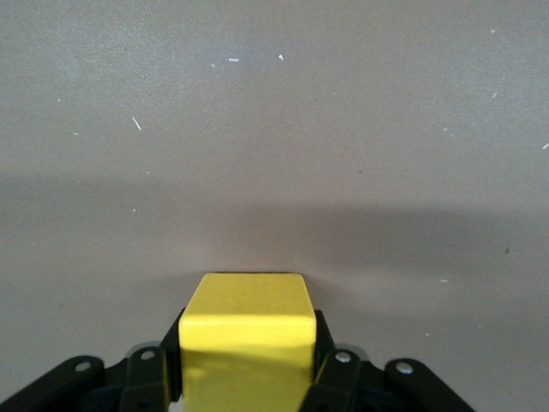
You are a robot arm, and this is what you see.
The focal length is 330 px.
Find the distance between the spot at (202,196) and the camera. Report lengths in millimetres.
161 mm

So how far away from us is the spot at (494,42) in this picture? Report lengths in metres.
0.145 m

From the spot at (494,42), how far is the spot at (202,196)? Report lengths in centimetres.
15.0 cm

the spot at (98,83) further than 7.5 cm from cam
yes

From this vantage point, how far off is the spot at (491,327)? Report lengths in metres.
0.172 m

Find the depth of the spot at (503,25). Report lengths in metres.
0.144 m

